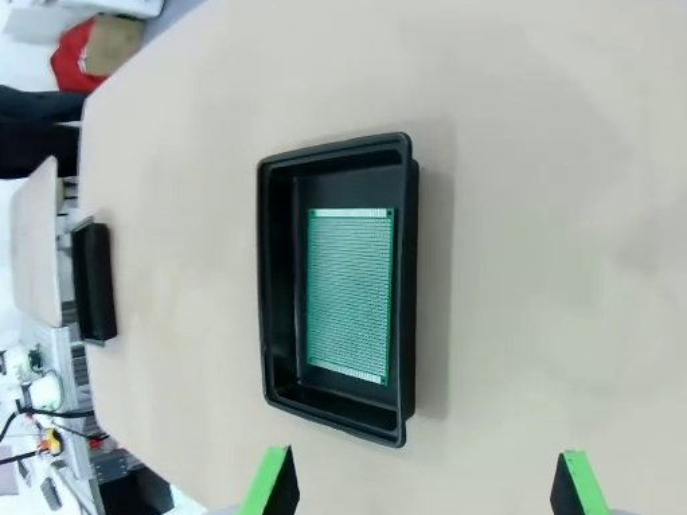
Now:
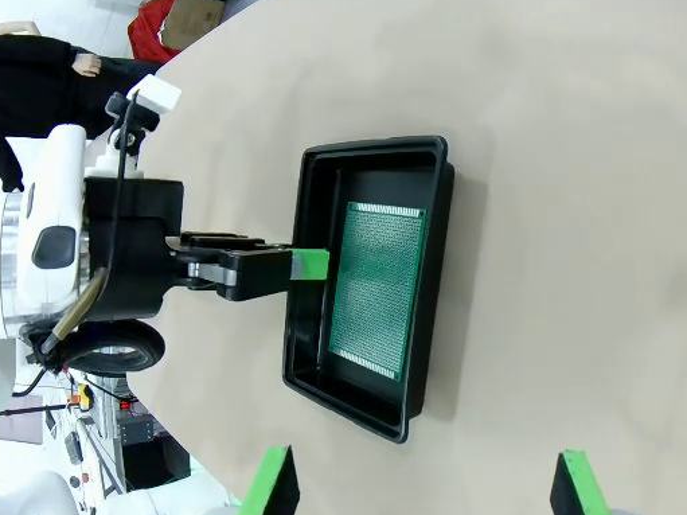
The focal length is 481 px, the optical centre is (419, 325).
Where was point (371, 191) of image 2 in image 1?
[333, 196]
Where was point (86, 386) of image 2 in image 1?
[54, 430]
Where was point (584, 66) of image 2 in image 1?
[541, 49]
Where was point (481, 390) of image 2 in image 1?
[474, 383]
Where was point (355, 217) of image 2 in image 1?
[319, 224]
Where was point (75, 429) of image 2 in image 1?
[50, 475]
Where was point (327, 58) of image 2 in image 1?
[269, 65]
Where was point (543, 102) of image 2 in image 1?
[503, 88]
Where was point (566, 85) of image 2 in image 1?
[525, 69]
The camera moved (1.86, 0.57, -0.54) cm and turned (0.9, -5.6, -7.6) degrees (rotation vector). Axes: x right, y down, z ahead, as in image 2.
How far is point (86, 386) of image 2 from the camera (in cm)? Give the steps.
In image 1: (54, 430)
Lens distortion: too large to triangulate
Estimated depth ≈ 161.4 cm
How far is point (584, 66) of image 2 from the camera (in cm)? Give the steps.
In image 1: (541, 49)
Lens distortion: too large to triangulate
Estimated depth ≈ 23.6 cm
